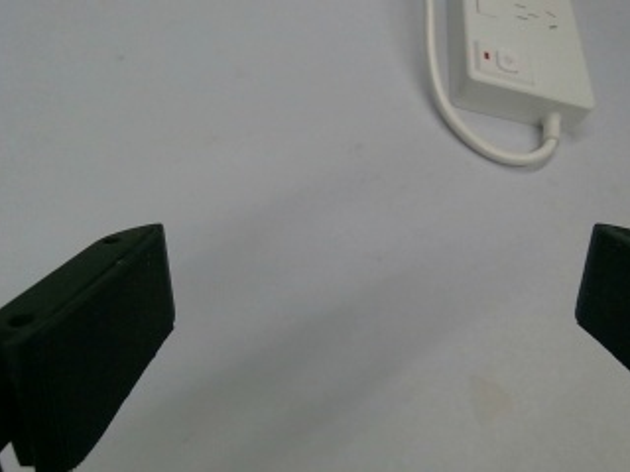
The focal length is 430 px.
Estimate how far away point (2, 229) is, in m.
0.177
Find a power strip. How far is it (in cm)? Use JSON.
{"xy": [518, 77], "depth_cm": 25.7}
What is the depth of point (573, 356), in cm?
20.9
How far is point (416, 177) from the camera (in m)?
0.238
